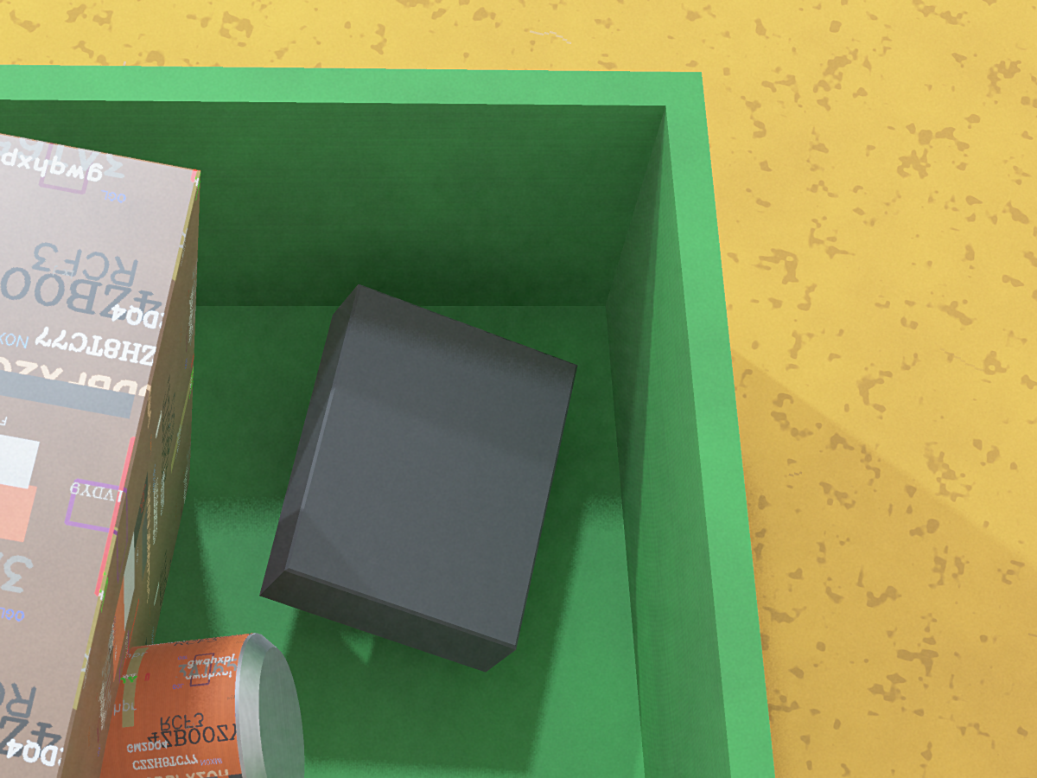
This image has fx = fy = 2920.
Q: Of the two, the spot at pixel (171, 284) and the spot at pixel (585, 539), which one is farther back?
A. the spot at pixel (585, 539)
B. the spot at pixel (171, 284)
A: A. the spot at pixel (585, 539)
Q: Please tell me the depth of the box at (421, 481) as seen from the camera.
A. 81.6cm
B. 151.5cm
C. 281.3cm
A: A. 81.6cm
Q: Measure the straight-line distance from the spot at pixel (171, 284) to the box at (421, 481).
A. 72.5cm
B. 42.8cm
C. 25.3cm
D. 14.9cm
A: D. 14.9cm
